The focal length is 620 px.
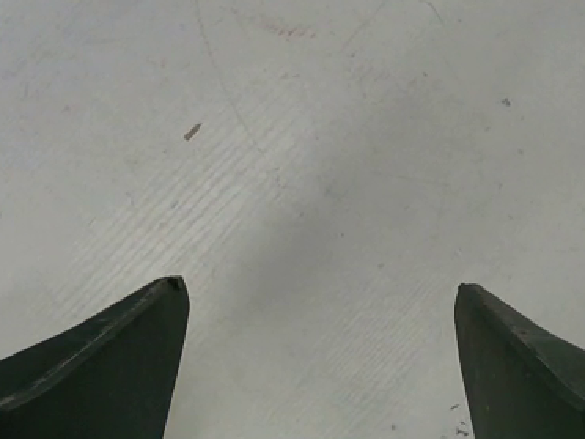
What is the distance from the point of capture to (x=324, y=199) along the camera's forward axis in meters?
0.358

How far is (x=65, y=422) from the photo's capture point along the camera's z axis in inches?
3.55

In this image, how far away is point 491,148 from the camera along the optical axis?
0.362 m

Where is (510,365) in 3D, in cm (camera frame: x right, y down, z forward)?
(3.6, 2.4, 9.8)

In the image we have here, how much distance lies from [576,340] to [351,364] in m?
0.140

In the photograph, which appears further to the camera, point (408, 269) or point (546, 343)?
point (408, 269)

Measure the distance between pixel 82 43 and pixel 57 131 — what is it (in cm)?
5.1

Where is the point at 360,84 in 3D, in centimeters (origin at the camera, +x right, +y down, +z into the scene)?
(4.0, -7.8, 35.8)

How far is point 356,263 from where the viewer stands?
1.179 ft

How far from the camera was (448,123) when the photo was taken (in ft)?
1.183

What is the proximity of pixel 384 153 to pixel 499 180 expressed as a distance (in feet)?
0.235

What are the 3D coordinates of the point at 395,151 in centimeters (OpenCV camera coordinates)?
(6.1, -3.9, 35.9)

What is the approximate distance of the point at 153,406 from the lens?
130 mm

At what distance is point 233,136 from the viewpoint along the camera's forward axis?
0.355 m

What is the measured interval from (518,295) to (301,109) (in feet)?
0.559

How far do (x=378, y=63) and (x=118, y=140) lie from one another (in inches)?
6.05

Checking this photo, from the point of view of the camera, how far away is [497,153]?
362mm

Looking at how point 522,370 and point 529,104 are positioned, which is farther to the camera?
point 529,104

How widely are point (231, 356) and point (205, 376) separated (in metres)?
0.019

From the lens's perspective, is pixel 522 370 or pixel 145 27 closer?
pixel 522 370

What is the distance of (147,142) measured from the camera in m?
0.353
